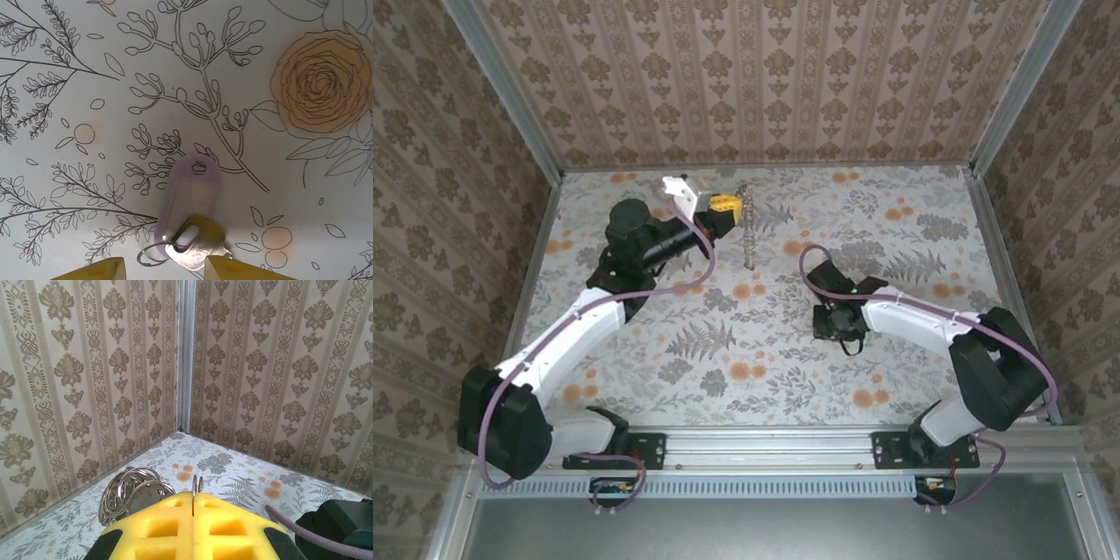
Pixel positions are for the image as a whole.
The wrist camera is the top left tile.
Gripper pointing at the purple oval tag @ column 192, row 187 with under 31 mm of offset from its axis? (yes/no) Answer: Yes
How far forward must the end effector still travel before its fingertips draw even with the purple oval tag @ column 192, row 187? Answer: For the fingertips to be even with the purple oval tag @ column 192, row 187, the arm must advance 3.1 cm.
